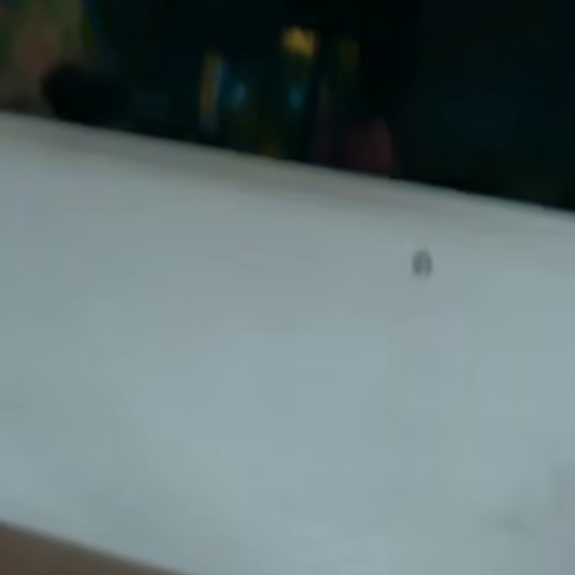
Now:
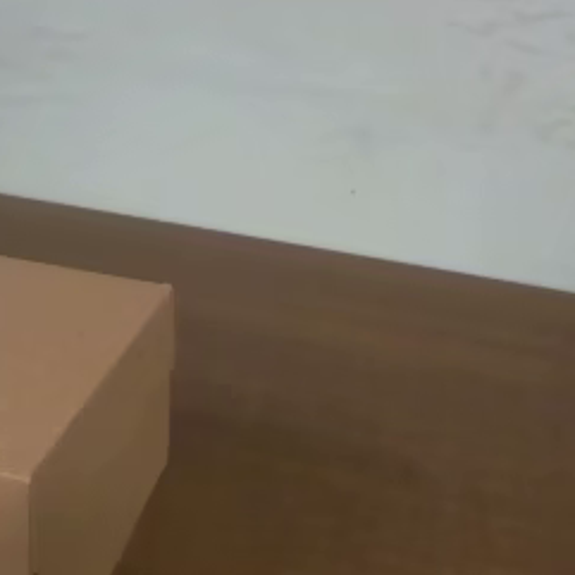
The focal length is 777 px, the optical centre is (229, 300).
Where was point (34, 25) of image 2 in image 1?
[10, 376]
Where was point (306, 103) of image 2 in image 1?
[234, 471]
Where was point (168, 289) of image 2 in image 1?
out of view
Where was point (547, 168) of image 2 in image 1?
[431, 549]
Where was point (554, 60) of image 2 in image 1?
[436, 465]
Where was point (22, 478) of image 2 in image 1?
out of view
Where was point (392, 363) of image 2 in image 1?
out of view
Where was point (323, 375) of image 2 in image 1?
out of view
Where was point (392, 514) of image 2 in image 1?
out of view
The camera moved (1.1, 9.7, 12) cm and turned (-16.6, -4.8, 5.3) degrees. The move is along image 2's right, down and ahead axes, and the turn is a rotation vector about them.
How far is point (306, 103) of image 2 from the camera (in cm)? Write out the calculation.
In image 1: (234, 471)
Lens distortion: small
Corrected for the turn = (234, 471) rotated by (16.6, 4.8, -5.3) degrees = (304, 239)
Parallax in y = 239 - 103 = 136 px
Pixels from centre = 239 - 300 = -61 px
Depth = (focal length * move down - pixels from centre * move ahead) / parallax = (777 * 9.7 - (-61) * 12) / 136 = (7536.9 - (-732)) / 136 = 8268.9 / 136 = 60.8 cm
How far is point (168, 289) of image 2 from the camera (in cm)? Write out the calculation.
In image 1: out of view, so can't triangulate
Depth by eye ≈ 33.3 cm
